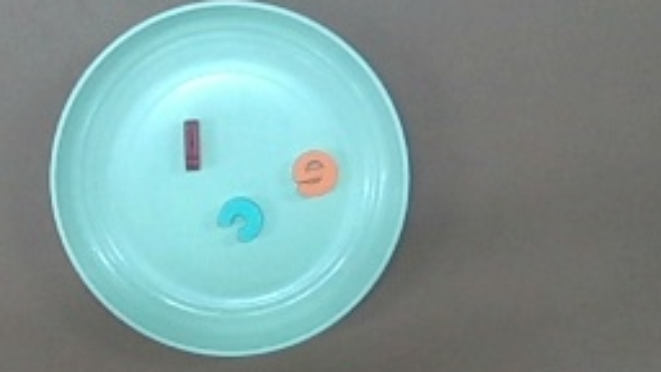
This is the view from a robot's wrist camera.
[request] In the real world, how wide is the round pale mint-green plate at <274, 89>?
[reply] 0.197 meters
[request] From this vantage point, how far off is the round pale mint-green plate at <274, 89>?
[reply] 0.561 meters
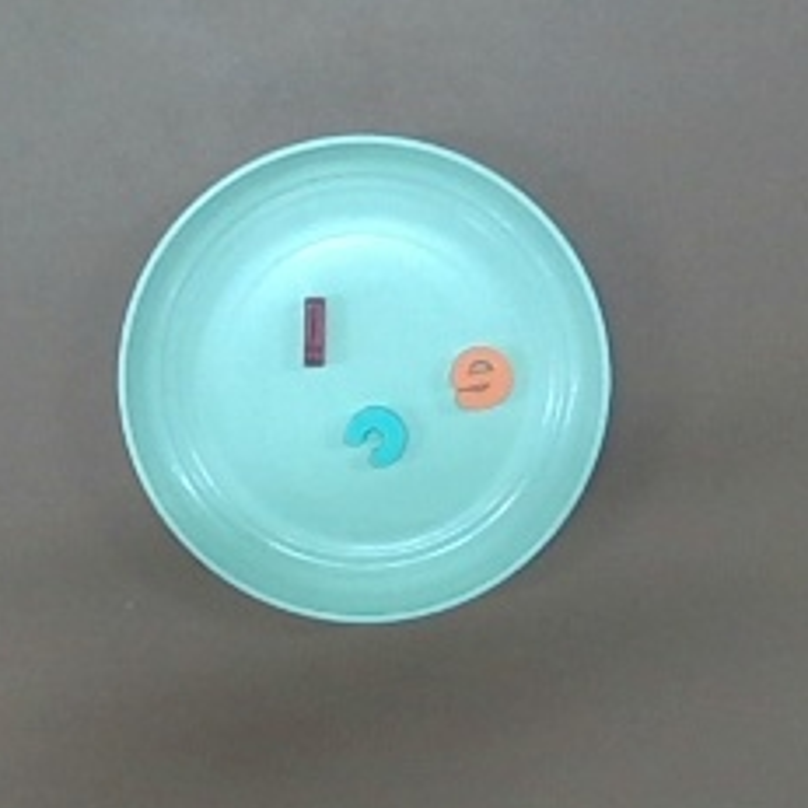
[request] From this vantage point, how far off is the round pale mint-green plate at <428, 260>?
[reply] 0.555 meters
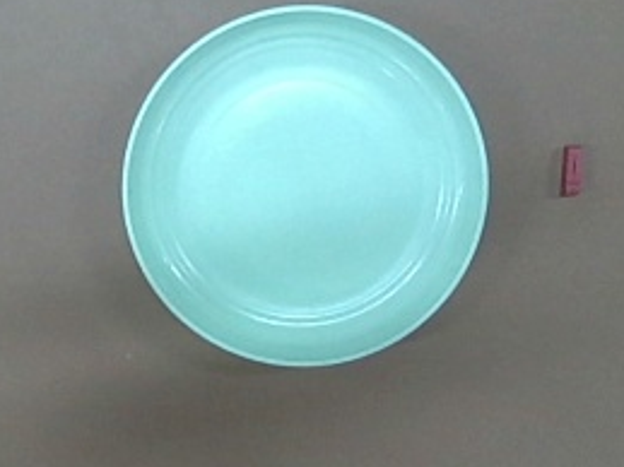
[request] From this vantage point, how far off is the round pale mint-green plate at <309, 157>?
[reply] 0.522 meters
